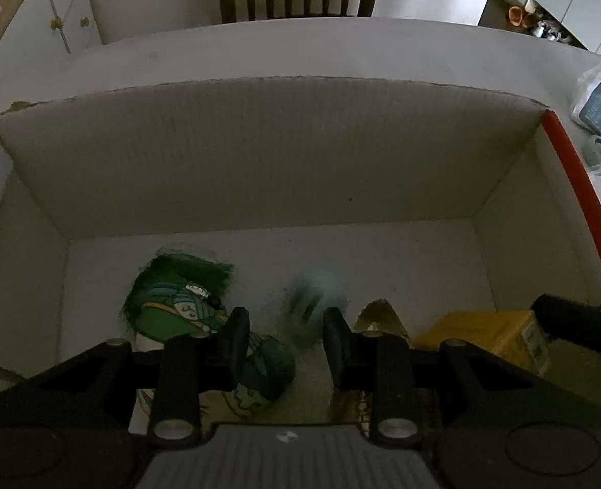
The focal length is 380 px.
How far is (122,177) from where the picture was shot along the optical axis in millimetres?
172

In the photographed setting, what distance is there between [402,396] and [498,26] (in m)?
2.607

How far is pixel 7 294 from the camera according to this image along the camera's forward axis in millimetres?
135

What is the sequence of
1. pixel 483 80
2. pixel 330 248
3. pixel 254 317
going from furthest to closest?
pixel 483 80 → pixel 330 248 → pixel 254 317

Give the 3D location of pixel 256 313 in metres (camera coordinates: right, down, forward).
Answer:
(-0.024, 0.037, 0.205)

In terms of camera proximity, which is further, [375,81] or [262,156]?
[262,156]

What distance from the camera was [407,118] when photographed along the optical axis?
15.9 cm

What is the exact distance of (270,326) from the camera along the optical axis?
0.662 feet

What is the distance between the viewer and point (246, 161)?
17.6 centimetres

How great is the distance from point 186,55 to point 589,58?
56.7 centimetres

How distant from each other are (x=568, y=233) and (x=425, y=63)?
246 mm

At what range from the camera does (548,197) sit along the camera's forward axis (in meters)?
0.160

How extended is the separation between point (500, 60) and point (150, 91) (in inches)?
15.04

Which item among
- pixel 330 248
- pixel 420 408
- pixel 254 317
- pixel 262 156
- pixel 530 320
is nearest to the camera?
pixel 420 408

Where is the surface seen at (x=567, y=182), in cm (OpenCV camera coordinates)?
(12.4, -2.7, 14.4)

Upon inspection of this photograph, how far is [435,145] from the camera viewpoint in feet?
0.572

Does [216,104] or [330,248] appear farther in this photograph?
[330,248]

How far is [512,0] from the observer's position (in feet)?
6.447

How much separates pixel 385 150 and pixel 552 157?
0.086m

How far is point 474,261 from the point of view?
0.228 metres

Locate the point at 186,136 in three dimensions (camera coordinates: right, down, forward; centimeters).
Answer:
(-5.0, -4.7, 15.8)

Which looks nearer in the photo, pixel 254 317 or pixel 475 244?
pixel 254 317

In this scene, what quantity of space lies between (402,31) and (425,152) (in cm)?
25.0
